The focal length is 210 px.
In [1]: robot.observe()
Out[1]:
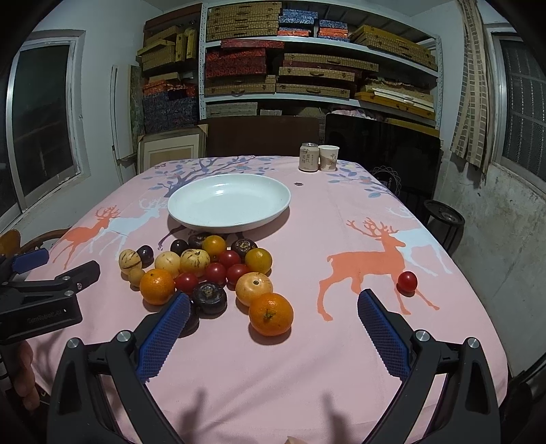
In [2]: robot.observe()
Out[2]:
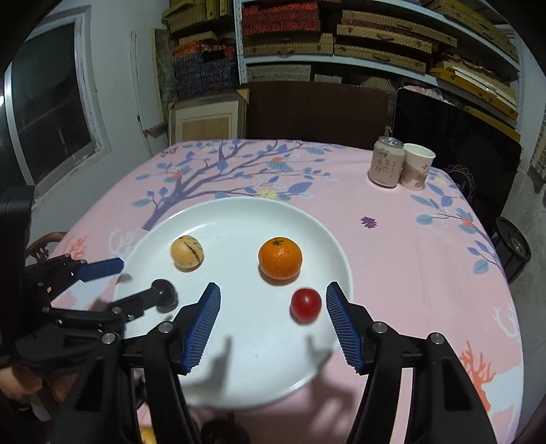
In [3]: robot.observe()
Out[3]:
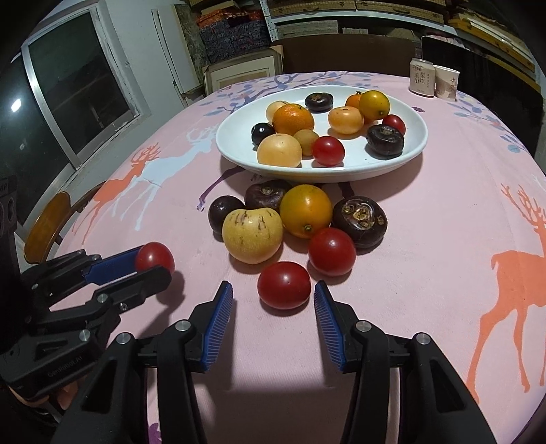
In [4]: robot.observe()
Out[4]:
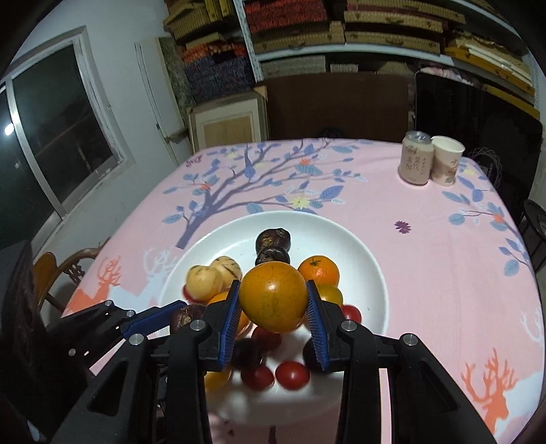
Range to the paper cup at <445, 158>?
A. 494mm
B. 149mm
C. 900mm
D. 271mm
D
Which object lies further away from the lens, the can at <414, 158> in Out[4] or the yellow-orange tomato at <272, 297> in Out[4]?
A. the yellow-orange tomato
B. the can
B
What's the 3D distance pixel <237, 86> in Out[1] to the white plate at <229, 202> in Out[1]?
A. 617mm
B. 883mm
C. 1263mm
C
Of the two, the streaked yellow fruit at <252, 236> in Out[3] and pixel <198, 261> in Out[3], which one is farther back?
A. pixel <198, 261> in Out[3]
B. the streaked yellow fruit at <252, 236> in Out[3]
A
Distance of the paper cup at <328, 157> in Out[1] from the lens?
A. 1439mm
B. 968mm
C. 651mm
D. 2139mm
C
